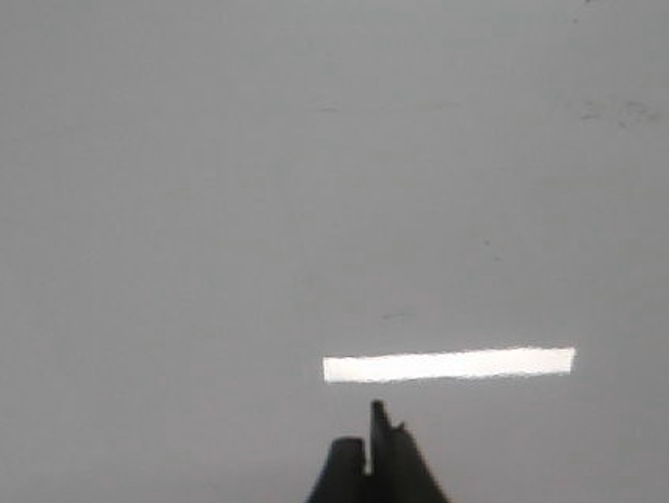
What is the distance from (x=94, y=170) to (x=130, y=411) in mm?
112

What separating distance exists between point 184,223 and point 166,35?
0.091 meters

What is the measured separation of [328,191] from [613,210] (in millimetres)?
127

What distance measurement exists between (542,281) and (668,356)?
6.1 centimetres

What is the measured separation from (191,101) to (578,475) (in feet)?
0.786

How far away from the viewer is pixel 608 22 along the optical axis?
14.07 inches

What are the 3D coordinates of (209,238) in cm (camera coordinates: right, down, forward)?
(-5.7, -0.6, 35.1)

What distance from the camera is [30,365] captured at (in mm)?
346

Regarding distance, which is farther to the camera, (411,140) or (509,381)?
(411,140)

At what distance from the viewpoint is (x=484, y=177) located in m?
0.348

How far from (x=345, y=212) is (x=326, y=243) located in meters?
0.017

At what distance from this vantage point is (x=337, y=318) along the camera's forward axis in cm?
34.0

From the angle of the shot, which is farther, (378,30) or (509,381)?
(378,30)

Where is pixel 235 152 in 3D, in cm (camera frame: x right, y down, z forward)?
(-4.5, -4.5, 35.9)

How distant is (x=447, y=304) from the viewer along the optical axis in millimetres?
338

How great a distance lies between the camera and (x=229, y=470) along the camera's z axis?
1.083 ft

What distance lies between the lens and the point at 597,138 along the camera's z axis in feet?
1.139

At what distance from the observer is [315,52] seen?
0.366 meters

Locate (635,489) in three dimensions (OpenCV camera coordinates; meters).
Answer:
(0.125, 0.099, 0.315)

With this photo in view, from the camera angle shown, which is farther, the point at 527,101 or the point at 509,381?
the point at 527,101

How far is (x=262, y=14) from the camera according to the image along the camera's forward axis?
0.371 m
